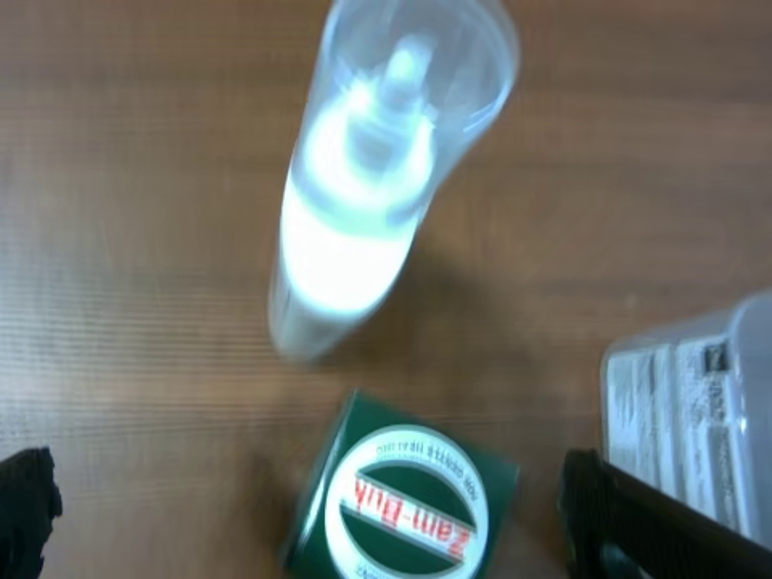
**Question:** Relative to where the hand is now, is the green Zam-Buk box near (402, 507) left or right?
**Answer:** Right

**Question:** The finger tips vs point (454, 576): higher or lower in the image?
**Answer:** Higher

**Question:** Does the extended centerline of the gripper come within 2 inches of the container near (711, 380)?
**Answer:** No

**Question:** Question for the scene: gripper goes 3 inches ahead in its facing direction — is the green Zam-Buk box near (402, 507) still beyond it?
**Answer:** No

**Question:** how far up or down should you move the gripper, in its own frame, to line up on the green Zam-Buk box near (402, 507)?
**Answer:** 2.6 inches down

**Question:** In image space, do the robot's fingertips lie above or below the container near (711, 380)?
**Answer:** Below

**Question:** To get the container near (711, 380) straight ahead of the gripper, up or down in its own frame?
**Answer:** Down

